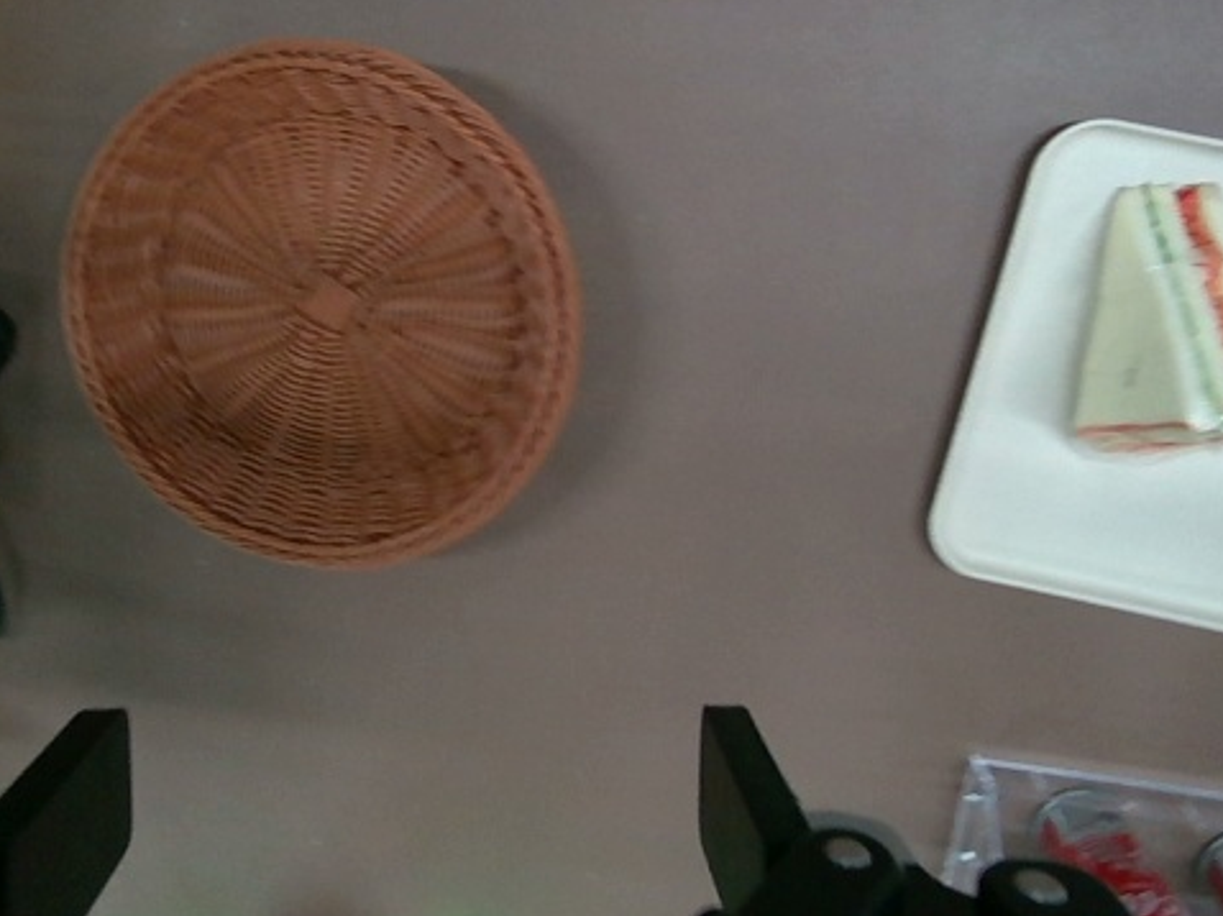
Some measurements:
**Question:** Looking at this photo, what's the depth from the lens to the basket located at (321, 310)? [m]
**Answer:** 0.577

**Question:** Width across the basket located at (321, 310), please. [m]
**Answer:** 0.291

